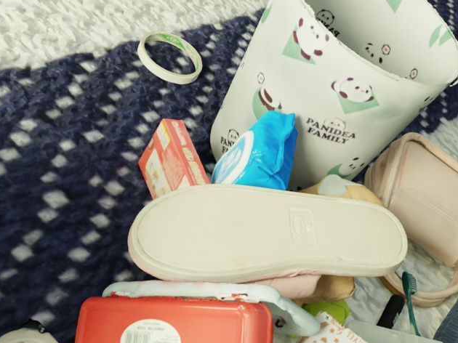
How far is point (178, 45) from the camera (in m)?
0.88
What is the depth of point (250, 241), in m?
0.61
